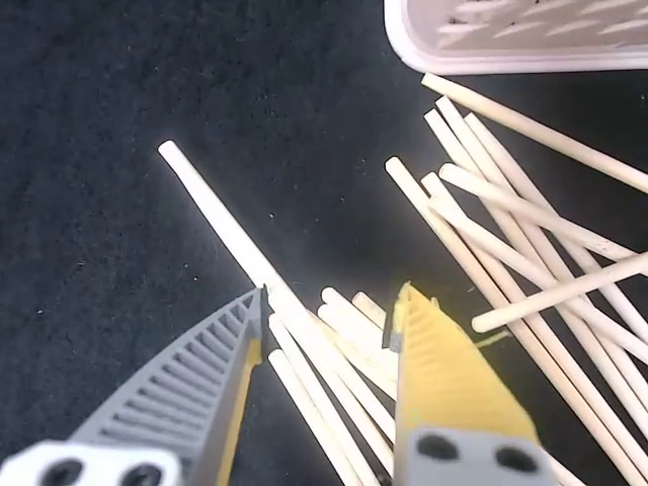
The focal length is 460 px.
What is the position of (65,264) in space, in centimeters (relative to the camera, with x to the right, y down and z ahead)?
(-9.0, 1.0, 16.8)

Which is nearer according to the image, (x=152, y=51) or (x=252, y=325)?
(x=252, y=325)

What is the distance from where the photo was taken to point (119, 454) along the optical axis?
0.239ft

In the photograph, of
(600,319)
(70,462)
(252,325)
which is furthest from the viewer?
(600,319)

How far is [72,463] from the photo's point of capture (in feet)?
0.233

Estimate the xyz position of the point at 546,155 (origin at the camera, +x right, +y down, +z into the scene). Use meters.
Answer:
(0.084, -0.029, 0.166)

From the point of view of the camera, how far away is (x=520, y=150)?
0.545ft

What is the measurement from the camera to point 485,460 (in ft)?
0.245

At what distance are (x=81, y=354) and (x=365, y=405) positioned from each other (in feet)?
0.347

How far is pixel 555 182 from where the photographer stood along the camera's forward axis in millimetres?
167

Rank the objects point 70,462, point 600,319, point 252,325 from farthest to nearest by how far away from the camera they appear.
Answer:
point 600,319
point 252,325
point 70,462

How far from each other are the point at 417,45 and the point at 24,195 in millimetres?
149

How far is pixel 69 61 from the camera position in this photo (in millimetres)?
165

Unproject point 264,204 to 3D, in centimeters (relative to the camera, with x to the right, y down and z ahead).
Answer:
(-1.7, -1.2, 16.7)

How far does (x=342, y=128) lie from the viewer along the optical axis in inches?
6.51

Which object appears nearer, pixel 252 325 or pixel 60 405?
pixel 252 325

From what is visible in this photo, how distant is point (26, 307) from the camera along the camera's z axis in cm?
16.9

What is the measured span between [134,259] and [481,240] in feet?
0.411

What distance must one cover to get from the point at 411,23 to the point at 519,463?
131 mm

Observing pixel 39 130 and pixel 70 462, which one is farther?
pixel 39 130

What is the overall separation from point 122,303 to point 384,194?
0.103 metres

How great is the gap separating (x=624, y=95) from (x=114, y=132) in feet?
0.601

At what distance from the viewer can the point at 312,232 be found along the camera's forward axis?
0.167 m
